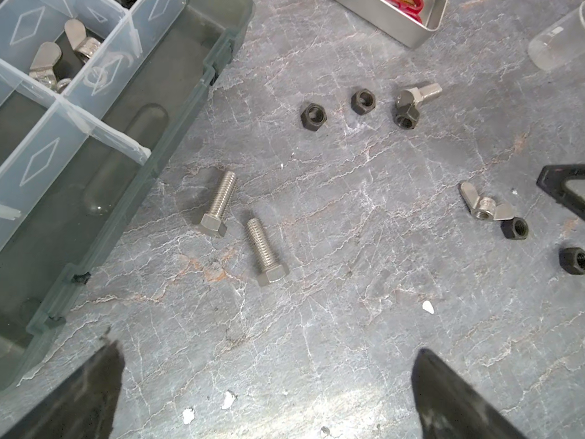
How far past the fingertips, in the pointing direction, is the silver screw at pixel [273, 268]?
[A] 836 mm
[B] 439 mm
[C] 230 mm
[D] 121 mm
[D] 121 mm
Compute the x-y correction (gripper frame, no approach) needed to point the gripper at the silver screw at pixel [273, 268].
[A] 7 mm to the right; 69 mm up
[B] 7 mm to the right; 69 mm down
[B] 7 mm to the right; 69 mm down
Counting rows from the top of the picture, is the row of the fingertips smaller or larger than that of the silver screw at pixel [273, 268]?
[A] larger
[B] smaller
[A] larger
